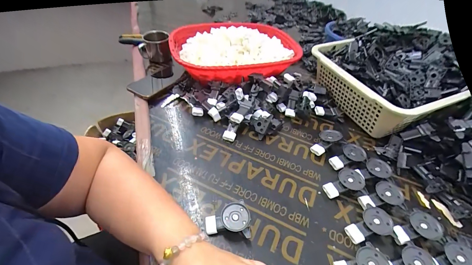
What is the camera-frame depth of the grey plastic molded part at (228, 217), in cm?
34.1
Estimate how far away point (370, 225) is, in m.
0.34
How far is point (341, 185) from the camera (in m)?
0.39
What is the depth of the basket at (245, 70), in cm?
65.8
